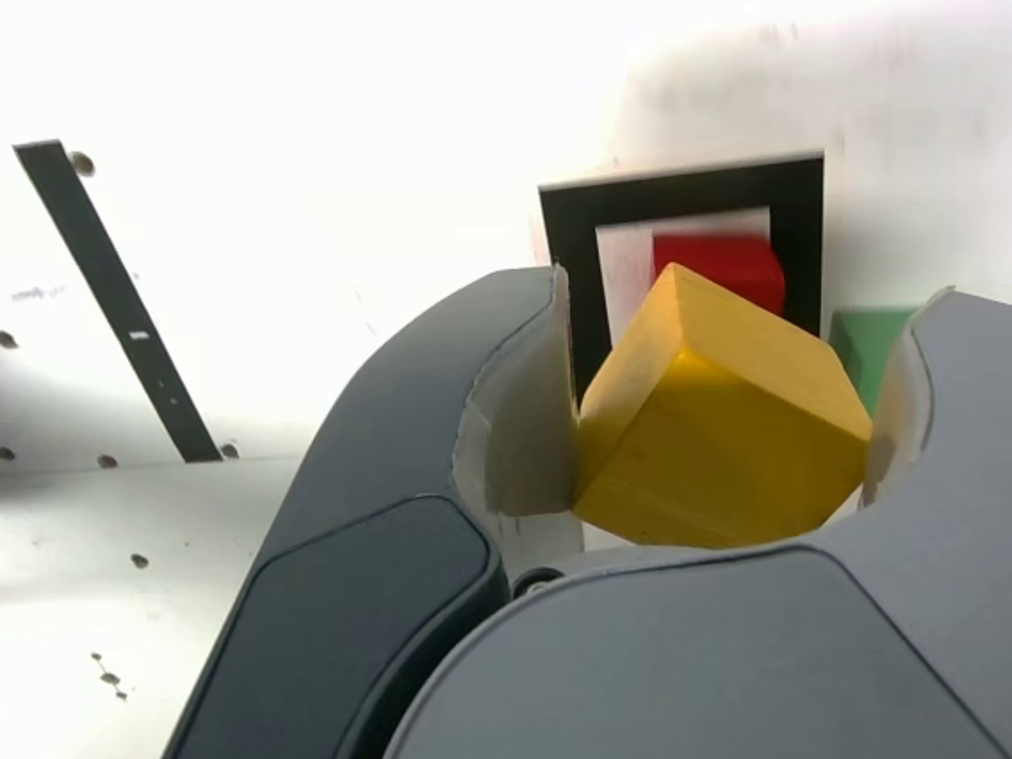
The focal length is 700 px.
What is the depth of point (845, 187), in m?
0.237
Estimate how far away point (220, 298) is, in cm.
27.9
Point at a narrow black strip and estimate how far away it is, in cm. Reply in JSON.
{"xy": [45, 163], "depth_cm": 25.7}
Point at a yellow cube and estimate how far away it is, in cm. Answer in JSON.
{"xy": [726, 424], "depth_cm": 10.8}
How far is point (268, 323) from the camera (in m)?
0.283
